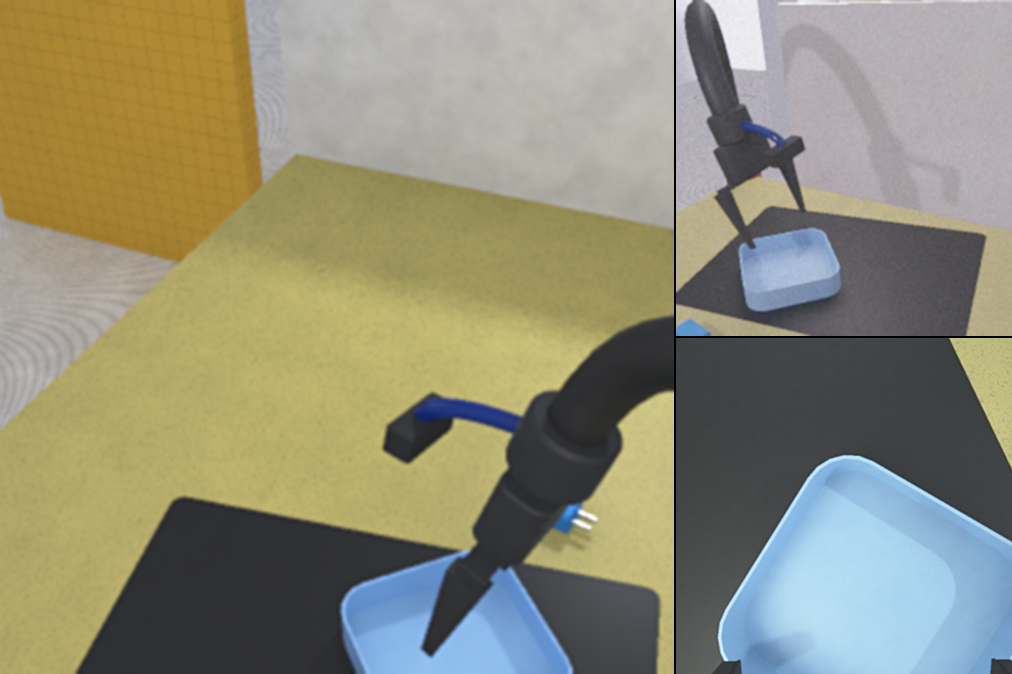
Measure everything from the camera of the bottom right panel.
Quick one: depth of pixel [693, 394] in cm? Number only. 25.1
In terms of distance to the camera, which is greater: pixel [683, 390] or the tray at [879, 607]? pixel [683, 390]
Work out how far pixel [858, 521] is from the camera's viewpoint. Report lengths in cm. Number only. 22.0
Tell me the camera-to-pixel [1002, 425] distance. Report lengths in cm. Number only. 22.0
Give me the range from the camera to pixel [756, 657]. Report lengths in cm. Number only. 21.3
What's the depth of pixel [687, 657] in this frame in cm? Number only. 22.7
